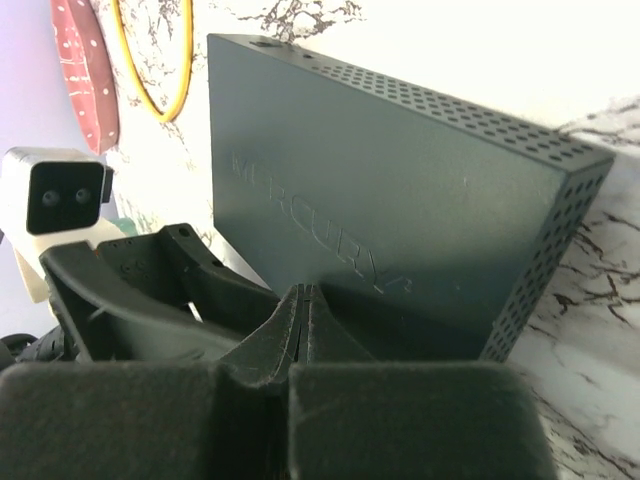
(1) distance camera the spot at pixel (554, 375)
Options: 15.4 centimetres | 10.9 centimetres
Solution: 10.9 centimetres
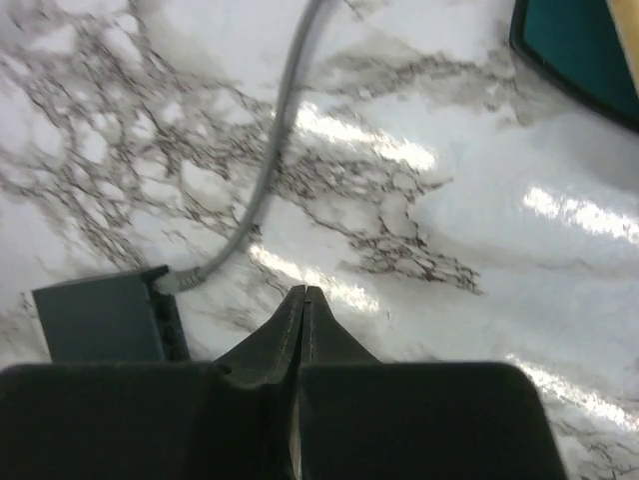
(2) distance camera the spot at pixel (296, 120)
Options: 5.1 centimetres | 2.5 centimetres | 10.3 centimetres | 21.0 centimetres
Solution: 21.0 centimetres
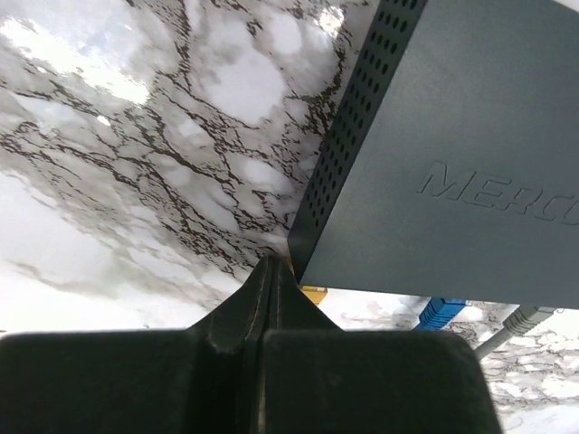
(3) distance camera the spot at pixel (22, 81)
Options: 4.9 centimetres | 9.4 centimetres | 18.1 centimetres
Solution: 9.4 centimetres
